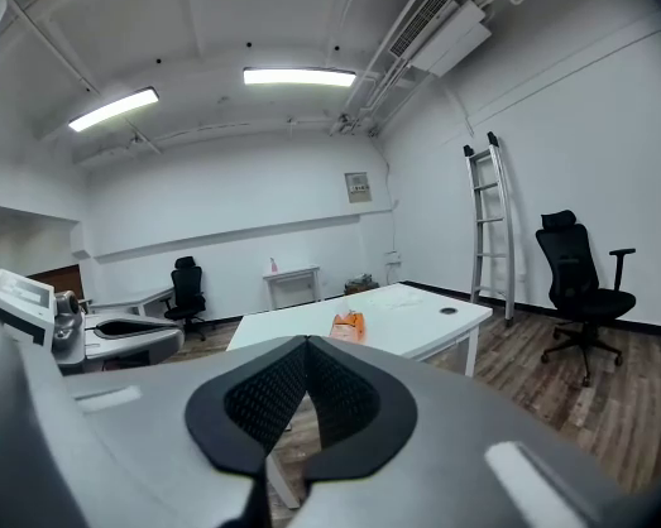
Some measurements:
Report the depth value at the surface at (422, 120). Around 1.96 m.
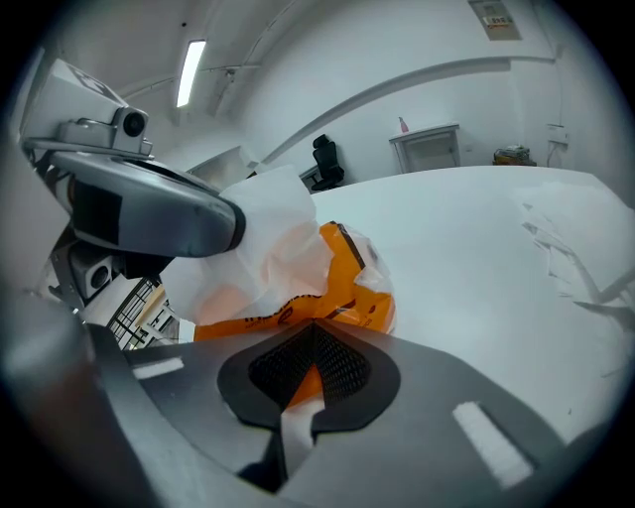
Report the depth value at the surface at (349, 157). Around 2.04 m.
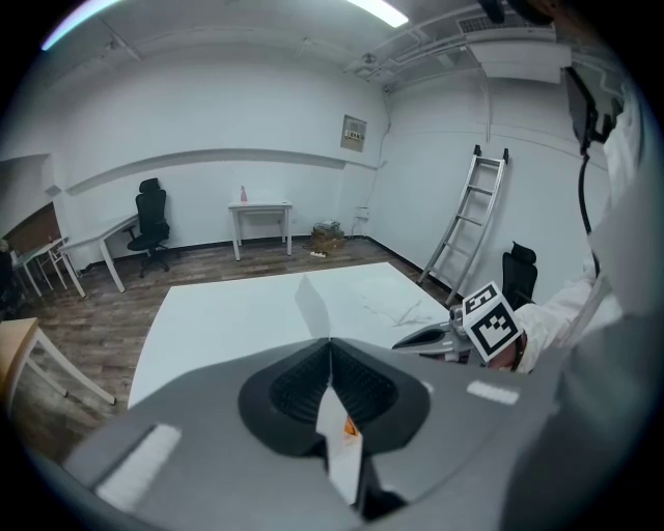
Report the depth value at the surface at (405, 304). Around 0.44 m.
